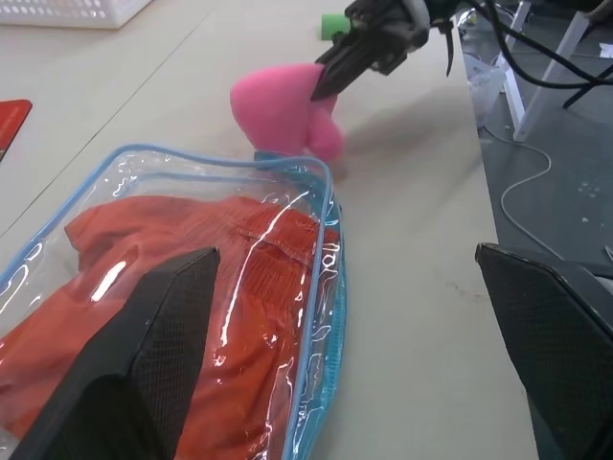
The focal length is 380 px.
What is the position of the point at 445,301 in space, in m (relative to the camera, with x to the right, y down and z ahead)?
(0.096, 0.049, 0.260)

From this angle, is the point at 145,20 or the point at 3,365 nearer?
the point at 3,365

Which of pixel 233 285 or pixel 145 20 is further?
pixel 145 20

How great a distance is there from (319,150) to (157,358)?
28.3 cm

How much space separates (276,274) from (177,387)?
0.543 feet

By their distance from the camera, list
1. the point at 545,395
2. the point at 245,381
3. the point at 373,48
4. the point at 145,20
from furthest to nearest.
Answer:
the point at 145,20 > the point at 373,48 > the point at 245,381 > the point at 545,395

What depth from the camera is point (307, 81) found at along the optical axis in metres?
0.30

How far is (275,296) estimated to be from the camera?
0.23 meters

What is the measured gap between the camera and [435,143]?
374 mm

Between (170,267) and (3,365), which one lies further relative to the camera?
(3,365)

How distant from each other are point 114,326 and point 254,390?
0.454ft

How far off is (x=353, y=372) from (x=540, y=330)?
6.53 inches

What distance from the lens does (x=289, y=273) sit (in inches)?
9.29

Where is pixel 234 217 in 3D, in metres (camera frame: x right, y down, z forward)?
(-0.050, -0.010, 0.258)

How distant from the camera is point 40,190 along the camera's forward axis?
1.174 feet

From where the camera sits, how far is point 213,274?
97 millimetres

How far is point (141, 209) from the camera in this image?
0.27 metres

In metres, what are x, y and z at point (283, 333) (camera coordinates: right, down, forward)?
(-0.013, 0.057, 0.211)

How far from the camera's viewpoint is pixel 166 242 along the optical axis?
0.25 metres

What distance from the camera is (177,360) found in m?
0.07

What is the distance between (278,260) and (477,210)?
18.2 cm

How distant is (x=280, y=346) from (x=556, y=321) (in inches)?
6.12

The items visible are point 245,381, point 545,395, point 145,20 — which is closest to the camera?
point 545,395
